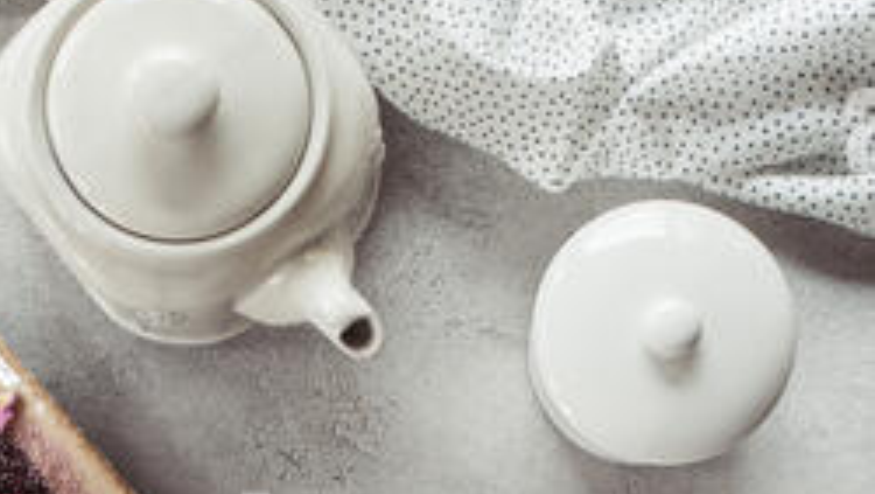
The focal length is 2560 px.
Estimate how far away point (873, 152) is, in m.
0.994
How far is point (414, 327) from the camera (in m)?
1.035
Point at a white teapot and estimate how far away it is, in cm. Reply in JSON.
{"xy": [187, 134], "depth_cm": 84.8}
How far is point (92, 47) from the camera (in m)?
0.874
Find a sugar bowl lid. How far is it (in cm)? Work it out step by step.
Location: (663, 334)
Endpoints: (561, 429), (757, 239)
Size in the image = sqrt((757 - 561)^2 + (429 - 239)^2) = 273 px
Real size: about 9.9 cm
Distance from the camera = focal length * real size / size in the image = 2560 * 9.9 / 273 = 92.8 cm
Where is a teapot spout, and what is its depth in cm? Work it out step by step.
Location: (320, 299)
Endpoints: (271, 278), (379, 331)
Size in the image = sqrt((379 - 271)^2 + (331 - 278)^2) = 120 px
Real size: about 4.2 cm
Distance from the camera = focal length * real size / size in the image = 2560 * 4.2 / 120 = 89.6 cm
